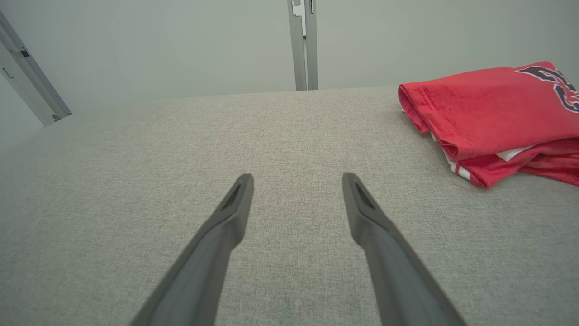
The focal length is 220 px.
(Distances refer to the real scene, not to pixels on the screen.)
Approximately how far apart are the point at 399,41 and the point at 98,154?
764mm

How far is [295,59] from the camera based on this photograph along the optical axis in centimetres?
70.2

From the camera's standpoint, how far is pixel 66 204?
25.8 cm

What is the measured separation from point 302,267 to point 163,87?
86.0 centimetres

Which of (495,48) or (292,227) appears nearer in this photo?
(292,227)

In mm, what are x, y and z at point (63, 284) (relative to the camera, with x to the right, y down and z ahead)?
(-205, 111, 191)

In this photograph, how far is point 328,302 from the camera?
160mm

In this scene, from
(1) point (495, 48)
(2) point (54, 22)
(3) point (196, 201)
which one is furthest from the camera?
(2) point (54, 22)

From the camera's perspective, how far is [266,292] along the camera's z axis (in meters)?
0.169

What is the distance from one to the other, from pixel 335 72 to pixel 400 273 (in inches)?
29.01

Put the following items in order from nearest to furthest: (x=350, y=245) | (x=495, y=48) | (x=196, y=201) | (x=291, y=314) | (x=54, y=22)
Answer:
1. (x=291, y=314)
2. (x=350, y=245)
3. (x=196, y=201)
4. (x=495, y=48)
5. (x=54, y=22)

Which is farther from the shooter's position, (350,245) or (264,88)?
(264,88)

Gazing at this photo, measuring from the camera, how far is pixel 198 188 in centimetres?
24.9

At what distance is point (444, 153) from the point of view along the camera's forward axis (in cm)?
24.8

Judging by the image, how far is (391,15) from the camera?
1.971ft

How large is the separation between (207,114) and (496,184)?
0.405 metres

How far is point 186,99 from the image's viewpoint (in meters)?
0.487

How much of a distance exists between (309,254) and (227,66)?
28.03 inches

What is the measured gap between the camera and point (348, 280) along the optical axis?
16.7 centimetres

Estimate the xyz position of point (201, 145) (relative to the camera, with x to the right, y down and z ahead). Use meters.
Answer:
(-0.121, -0.023, 0.311)

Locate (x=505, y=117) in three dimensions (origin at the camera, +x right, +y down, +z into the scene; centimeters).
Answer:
(21.7, -4.4, 21.4)

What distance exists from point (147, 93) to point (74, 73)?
0.284 metres

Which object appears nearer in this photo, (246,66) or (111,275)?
(111,275)
